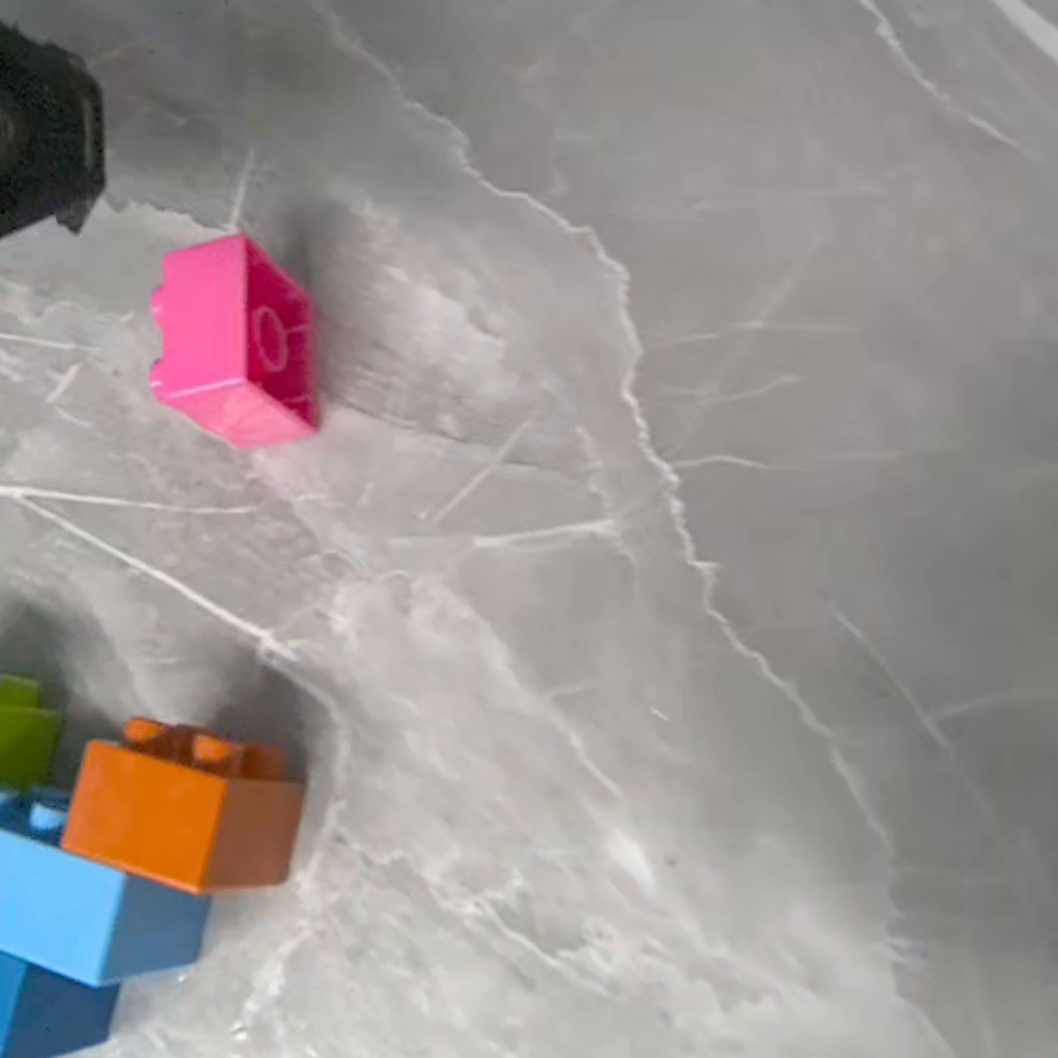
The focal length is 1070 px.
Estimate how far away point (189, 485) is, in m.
0.247
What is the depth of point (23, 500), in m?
0.262
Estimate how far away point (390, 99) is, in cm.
25.5
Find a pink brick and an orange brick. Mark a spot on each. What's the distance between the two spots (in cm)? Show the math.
Pink brick: at (235, 313), depth ≈ 21.4 cm
Orange brick: at (182, 806), depth ≈ 19.3 cm
Difference across the image ≈ 8.7 cm
Depth difference = 21.4 − 19.3 = 2.1 cm
Distance = √(difference across the image² + depth difference²) = √(8.7² + 2.1²) = 8.9 cm
